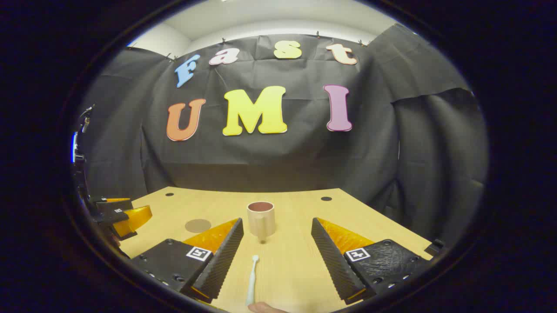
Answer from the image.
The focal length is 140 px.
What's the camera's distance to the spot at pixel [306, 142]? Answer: 70.9cm
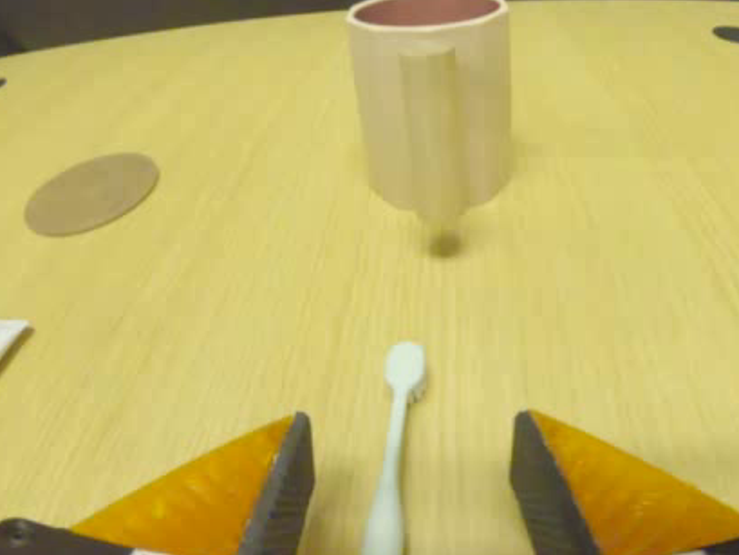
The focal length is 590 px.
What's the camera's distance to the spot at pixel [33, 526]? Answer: 8.4cm
